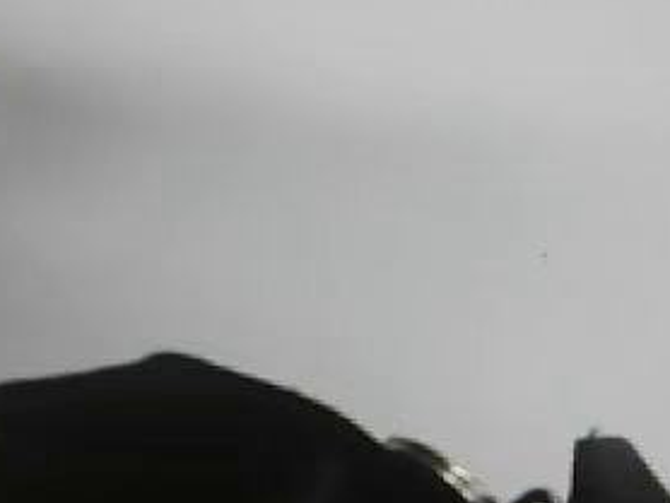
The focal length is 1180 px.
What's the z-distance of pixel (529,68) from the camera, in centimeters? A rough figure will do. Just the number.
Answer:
33
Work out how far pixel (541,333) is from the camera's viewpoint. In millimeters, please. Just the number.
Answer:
304
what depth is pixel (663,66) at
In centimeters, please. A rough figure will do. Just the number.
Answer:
33
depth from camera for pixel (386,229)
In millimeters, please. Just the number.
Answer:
308
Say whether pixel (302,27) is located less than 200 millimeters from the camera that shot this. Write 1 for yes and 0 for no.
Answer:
0
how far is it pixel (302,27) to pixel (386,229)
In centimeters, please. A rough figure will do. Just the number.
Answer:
6
